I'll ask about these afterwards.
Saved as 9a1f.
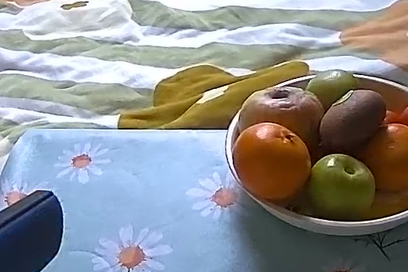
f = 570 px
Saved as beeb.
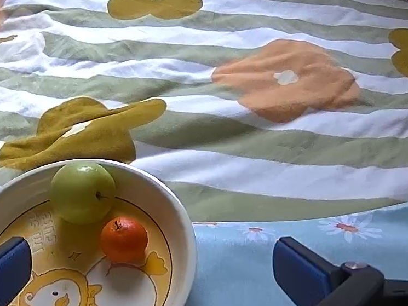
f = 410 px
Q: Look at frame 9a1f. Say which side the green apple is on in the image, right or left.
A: right
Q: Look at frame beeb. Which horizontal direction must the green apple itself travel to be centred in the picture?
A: right
